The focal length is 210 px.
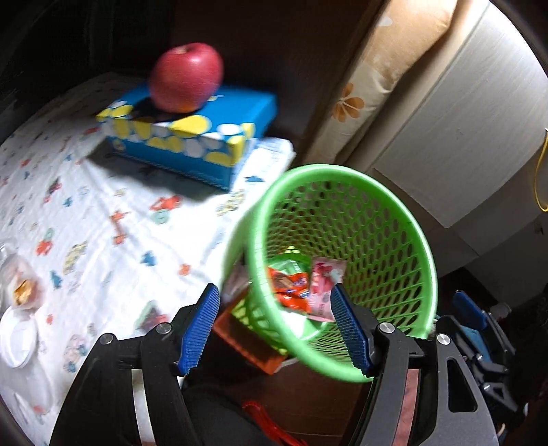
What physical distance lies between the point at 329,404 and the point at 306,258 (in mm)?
687

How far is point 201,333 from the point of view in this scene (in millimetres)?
83

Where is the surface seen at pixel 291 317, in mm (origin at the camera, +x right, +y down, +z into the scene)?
(34, 157, 371)

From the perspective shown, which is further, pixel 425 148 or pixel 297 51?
pixel 425 148

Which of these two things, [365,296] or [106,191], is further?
[365,296]

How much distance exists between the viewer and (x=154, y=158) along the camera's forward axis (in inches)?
9.35

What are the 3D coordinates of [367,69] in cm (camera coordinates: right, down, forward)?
(24.4, -42.7, 38.4)

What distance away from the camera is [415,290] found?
251mm

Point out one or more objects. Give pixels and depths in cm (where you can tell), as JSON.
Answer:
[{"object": "small food cup", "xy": [21, 292]}, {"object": "orange snack wrapper", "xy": [291, 286], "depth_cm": 37.3}, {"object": "red apple", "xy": [187, 77], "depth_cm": 15.4}, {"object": "pink wrapper", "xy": [324, 274], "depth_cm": 41.1}, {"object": "patterned bed sheet", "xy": [86, 233]}, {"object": "blue dotted tissue box", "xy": [192, 137], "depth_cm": 19.0}]

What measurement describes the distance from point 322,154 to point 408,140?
30.9 cm

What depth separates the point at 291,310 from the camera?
36.9cm

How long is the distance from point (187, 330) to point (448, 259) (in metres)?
1.01

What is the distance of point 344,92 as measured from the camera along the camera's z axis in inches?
18.63

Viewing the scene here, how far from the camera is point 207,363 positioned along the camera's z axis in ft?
2.01

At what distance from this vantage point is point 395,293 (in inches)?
11.28

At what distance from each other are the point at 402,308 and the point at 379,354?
9.95 inches

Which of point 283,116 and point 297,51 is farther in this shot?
point 283,116

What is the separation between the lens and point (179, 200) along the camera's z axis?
23.9cm
